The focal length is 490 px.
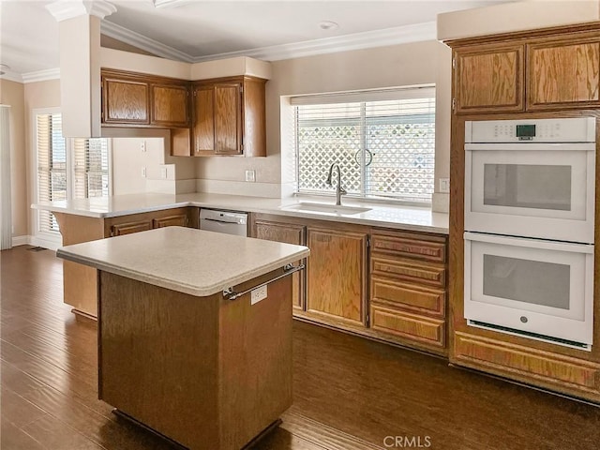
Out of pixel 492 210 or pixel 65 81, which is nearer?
pixel 492 210

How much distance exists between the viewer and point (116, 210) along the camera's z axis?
3.91 m

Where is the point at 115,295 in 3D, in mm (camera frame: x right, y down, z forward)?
(-906, 348, 2424)

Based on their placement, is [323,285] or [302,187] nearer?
[323,285]

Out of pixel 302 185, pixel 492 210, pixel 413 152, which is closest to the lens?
pixel 492 210

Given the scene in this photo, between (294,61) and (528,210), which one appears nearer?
(528,210)

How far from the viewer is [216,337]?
80.7 inches

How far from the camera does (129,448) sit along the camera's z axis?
7.52 feet

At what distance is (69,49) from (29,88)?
3219mm

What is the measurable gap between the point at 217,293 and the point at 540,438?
1.71 meters

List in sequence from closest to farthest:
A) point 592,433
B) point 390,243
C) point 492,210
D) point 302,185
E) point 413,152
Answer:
point 592,433 → point 492,210 → point 390,243 → point 413,152 → point 302,185

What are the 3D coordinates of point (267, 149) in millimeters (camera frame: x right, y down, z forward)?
(-315, -735, 4805)

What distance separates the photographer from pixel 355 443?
7.67 feet

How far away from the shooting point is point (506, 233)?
282 centimetres

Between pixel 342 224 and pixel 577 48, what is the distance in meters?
1.79

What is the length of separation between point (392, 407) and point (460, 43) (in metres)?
2.10

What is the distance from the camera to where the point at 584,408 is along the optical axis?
2658 mm

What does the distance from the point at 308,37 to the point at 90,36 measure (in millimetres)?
1768

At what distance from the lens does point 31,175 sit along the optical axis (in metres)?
6.87

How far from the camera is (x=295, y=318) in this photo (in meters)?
4.04

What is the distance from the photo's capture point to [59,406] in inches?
105

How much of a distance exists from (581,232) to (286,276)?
158 centimetres

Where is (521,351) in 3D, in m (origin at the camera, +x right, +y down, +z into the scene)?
(1.29, 0.73, 2.86)
